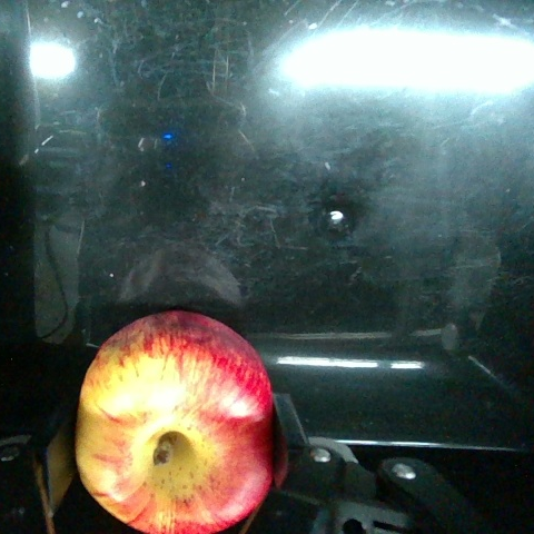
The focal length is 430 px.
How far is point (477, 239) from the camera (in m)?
0.176
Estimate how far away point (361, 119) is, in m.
0.160
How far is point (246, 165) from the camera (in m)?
0.165
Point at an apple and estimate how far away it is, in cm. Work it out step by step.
Location: (176, 417)
Opposite edges: (75, 433), (272, 414)
Span in the image = sqrt((272 - 75)**2 + (433 - 414)**2) = 198 px
Actual span ~ 6.1 cm
Depth = focal length * actual span / span in the image = 430 * 6.1 / 198 = 13.2 cm
